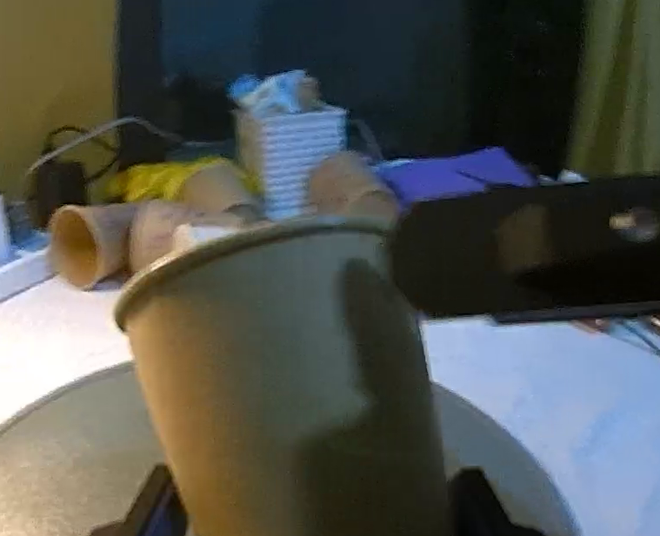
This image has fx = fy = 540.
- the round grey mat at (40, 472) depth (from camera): 23 centimetres
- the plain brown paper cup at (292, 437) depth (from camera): 8 centimetres
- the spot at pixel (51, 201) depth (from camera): 46 centimetres
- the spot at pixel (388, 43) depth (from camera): 92 centimetres
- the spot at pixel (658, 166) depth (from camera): 99 centimetres
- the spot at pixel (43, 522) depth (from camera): 20 centimetres
